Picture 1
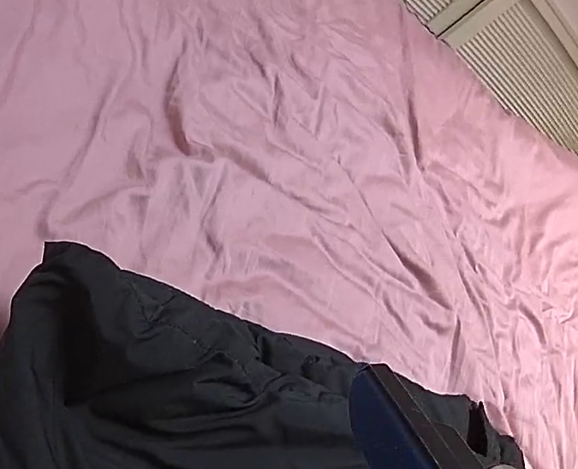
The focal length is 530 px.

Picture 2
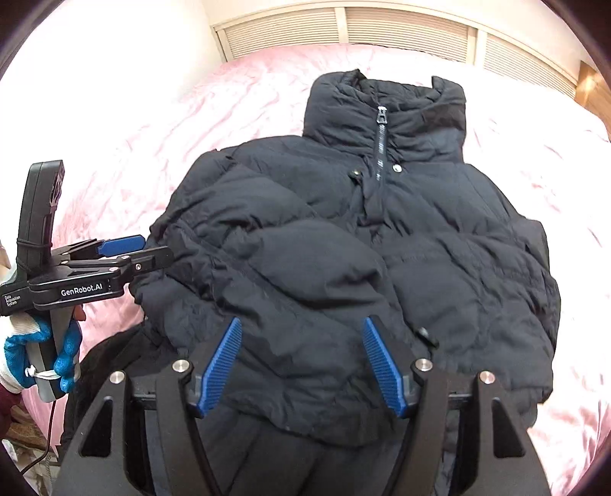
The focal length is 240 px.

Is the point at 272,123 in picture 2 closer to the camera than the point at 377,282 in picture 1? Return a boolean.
True

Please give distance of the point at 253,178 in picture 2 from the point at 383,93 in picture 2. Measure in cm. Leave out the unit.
36.3

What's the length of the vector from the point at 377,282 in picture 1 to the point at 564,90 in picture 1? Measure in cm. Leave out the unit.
125.7

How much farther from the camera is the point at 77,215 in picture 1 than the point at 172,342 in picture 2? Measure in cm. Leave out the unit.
14.4

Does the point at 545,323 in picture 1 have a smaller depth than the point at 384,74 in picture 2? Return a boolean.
False

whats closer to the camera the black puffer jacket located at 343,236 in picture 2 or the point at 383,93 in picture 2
black puffer jacket located at 343,236 in picture 2

